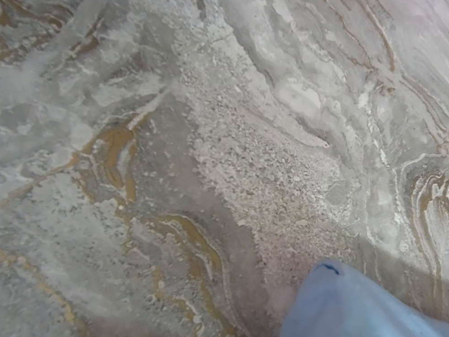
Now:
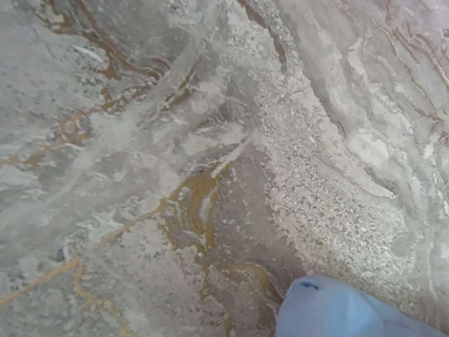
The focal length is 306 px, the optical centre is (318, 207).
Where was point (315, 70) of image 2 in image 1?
[237, 17]
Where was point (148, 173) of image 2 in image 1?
[57, 126]
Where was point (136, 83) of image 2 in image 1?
[35, 31]
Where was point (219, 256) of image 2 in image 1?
[142, 209]
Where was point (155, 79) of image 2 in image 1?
[57, 27]
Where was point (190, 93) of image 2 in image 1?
[99, 41]
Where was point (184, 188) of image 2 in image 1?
[98, 141]
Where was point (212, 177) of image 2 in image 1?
[129, 129]
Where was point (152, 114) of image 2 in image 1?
[56, 63]
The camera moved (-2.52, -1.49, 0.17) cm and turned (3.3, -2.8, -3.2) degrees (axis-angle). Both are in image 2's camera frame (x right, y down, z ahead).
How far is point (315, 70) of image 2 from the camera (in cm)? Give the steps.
Same point in image 1: (237, 17)
Lens distortion: small, but non-square pixels can throw off triangulation
Estimated depth ≈ 15.0 cm
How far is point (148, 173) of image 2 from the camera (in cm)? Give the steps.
Same point in image 1: (57, 126)
Lens distortion: small, but non-square pixels can throw off triangulation
Estimated depth ≈ 12.1 cm
